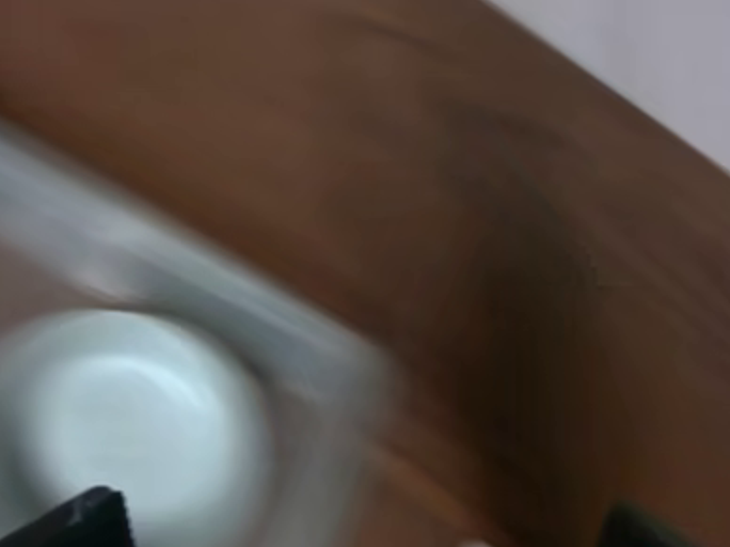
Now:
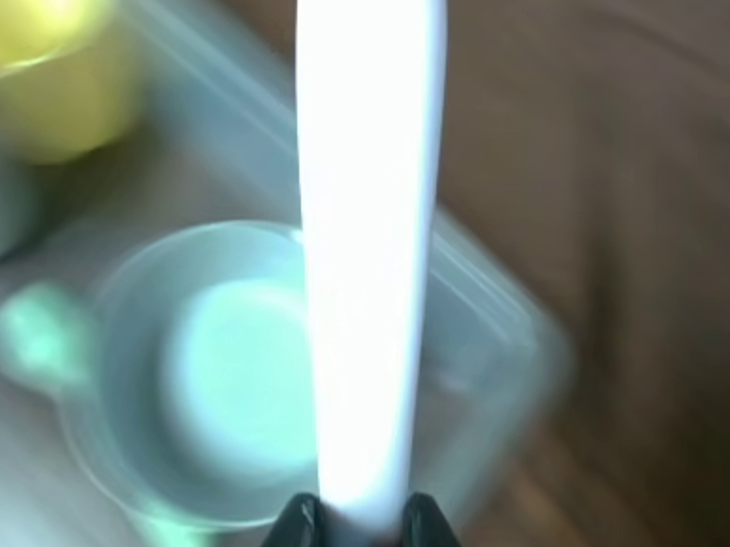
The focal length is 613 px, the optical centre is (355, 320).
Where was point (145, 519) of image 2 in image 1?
out of view
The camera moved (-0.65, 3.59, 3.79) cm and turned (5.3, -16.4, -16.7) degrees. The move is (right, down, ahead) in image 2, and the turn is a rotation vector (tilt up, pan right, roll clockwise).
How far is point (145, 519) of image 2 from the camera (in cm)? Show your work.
In image 1: out of view, so can't triangulate
Depth ≈ 28.1 cm
